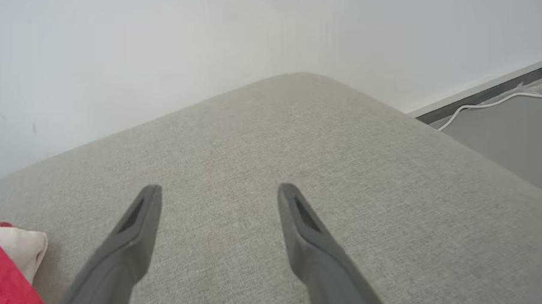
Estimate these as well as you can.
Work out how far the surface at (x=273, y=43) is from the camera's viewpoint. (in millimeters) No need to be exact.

552 mm

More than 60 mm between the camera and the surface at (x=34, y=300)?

yes

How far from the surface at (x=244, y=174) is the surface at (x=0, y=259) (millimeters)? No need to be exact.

171 mm

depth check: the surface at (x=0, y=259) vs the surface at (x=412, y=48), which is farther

the surface at (x=412, y=48)

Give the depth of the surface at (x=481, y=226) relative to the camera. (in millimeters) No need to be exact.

187 mm

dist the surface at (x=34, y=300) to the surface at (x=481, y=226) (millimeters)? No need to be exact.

256 mm

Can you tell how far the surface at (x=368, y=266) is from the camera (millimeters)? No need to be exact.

174 mm

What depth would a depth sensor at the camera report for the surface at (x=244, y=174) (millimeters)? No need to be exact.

248 mm

